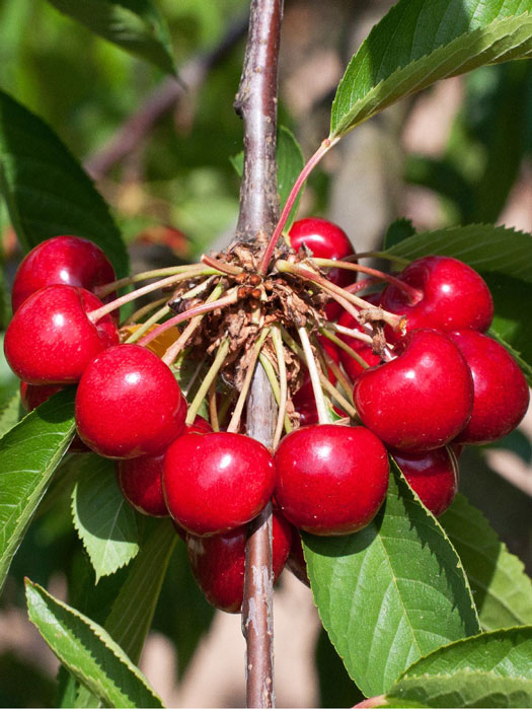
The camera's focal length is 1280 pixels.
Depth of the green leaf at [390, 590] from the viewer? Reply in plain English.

From the viewpoint of this photo, the green leaf at [390, 590] is 0.264 m away.

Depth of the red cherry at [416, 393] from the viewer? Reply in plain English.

From the viewpoint of this photo, the red cherry at [416, 393] is 0.255 m away.

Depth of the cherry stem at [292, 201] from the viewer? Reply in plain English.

From the viewpoint of this photo, the cherry stem at [292, 201] is 0.270 m away.

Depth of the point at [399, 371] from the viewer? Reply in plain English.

From the viewpoint of this photo, the point at [399, 371] is 0.257 m away.

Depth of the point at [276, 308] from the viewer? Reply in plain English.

From the viewpoint of this photo, the point at [276, 308] is 0.280 m away.

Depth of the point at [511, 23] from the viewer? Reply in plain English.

From the viewpoint of this photo, the point at [511, 23] is 0.254 m away.

